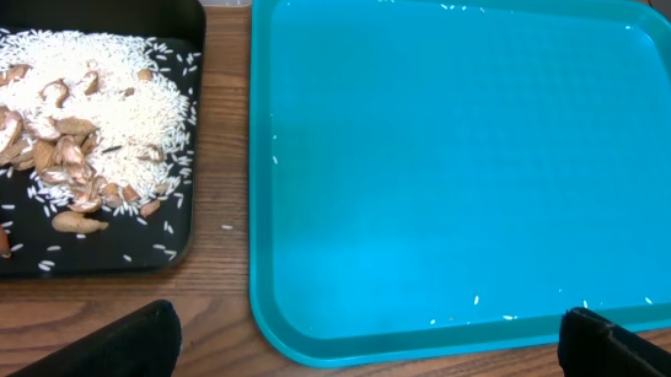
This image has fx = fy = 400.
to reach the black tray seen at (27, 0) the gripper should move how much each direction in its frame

The move is 21.9 centimetres to the left, 6.5 centimetres up and 20.7 centimetres forward.

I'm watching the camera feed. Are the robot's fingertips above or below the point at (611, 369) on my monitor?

The robot's fingertips appear above the point at (611, 369) in the picture.

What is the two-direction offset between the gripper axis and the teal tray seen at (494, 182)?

Aligning the claw with the teal tray seen at (494, 182) in the gripper frame takes 9.6 centimetres to the right and 6.5 centimetres down.

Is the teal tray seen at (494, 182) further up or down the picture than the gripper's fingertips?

The teal tray seen at (494, 182) is further up in the picture.

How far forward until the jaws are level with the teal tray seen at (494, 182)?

Looks like 20.8 centimetres.

